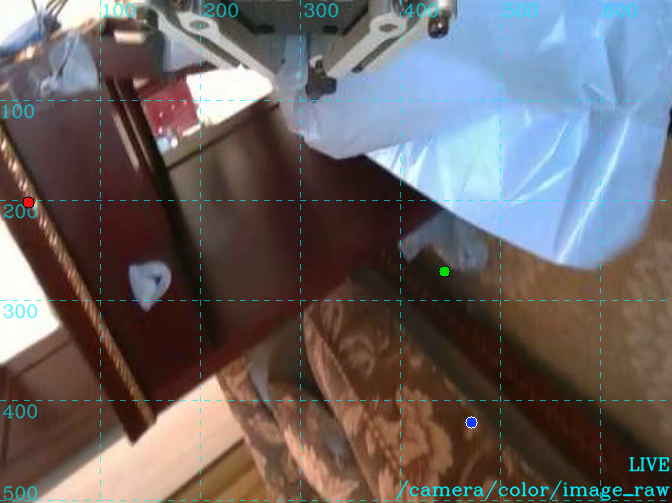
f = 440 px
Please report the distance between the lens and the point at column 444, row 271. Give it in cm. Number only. 126.9
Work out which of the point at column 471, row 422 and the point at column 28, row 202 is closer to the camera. point at column 28, row 202
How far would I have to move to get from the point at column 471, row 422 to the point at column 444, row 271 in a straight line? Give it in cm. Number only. 49.0
